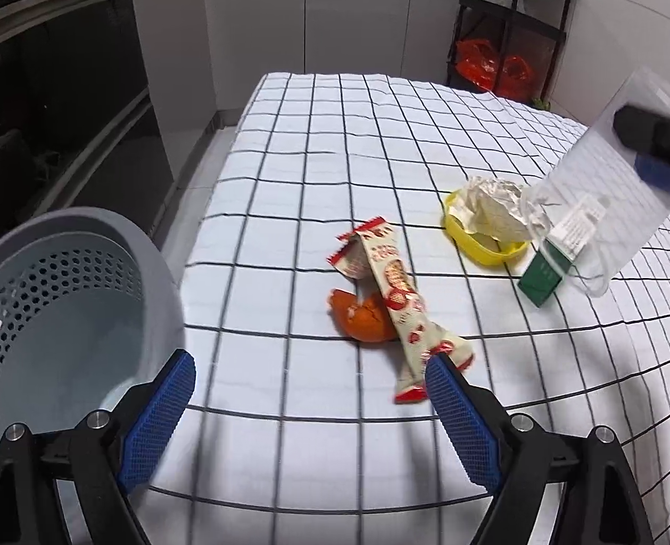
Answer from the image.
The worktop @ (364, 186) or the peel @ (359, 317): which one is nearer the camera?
peel
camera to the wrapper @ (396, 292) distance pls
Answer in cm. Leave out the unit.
15.6
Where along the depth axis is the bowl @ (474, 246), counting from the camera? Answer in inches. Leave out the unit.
8.6
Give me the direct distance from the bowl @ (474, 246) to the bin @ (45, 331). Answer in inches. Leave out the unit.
16.3
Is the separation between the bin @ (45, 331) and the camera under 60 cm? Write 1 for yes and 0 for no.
1
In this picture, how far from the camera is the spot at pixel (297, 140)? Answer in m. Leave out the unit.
0.314
